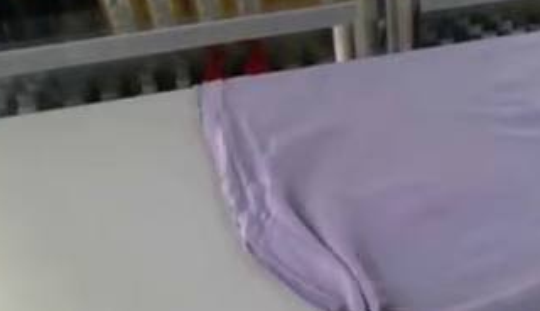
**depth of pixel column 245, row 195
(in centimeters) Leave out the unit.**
33.4

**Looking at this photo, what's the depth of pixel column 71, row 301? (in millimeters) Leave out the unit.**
271

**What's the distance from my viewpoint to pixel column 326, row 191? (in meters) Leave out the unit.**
0.327

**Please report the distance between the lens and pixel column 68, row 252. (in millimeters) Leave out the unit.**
307

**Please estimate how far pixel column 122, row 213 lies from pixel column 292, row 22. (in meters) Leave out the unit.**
0.732

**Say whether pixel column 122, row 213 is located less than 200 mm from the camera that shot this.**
no

